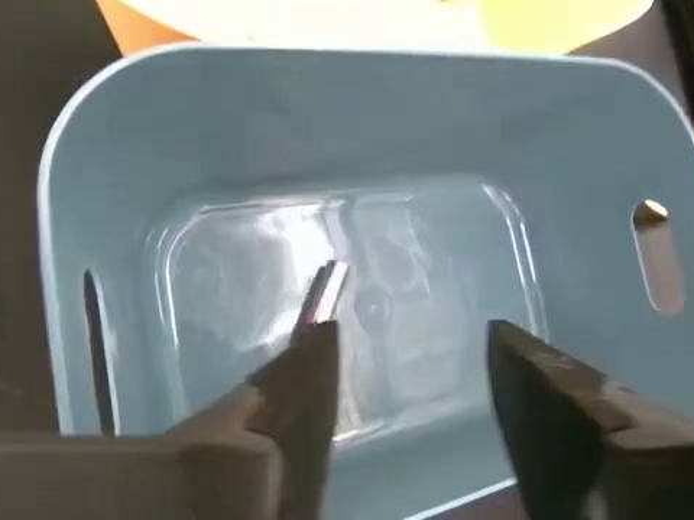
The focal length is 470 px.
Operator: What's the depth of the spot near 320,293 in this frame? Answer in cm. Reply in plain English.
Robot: Close to 27.7 centimeters.
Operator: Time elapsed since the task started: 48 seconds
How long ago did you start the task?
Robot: 48 seconds ago
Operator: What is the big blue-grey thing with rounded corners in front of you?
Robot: A plastic bin
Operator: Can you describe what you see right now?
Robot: I'm looking down past my gripper's two dark fingers into a blue-grey plastic bin with a small, blurry, slender item near one finger, and something orange and yellow beyond the bin.
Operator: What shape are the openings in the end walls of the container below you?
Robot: Elongated ovals
